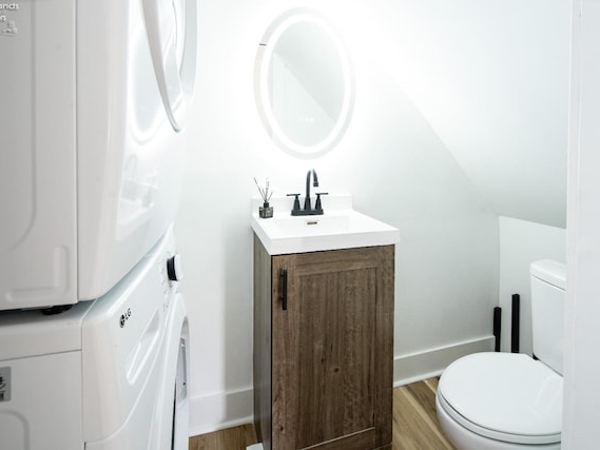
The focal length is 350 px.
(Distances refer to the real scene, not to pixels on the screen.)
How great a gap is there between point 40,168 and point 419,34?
1559mm

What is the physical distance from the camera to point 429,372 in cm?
213

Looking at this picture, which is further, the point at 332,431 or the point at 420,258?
the point at 420,258

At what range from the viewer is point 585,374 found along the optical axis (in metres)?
0.53

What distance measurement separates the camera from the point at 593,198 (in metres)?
0.50

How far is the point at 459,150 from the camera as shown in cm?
195

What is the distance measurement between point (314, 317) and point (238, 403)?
2.51ft

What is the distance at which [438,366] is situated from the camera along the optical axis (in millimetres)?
2147

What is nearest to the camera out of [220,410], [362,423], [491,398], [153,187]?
[153,187]

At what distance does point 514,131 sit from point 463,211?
0.70 m

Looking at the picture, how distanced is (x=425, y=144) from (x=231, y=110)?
3.57 ft

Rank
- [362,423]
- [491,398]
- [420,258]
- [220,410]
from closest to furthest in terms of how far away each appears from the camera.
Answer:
[491,398] < [362,423] < [220,410] < [420,258]

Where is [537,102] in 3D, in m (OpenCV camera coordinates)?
(0.89, -0.46, 1.28)

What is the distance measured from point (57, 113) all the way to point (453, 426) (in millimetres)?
1355

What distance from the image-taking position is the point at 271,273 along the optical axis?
130 centimetres

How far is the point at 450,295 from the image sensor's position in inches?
84.4

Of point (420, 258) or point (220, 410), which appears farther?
point (420, 258)

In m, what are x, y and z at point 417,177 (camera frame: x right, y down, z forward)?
(0.67, -0.27, 2.00)

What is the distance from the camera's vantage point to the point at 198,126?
162 centimetres

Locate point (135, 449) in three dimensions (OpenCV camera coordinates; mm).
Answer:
(-206, 282, 452)

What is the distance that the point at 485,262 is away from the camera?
2186 millimetres

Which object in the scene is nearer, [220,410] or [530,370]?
[530,370]

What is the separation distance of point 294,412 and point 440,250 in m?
1.28
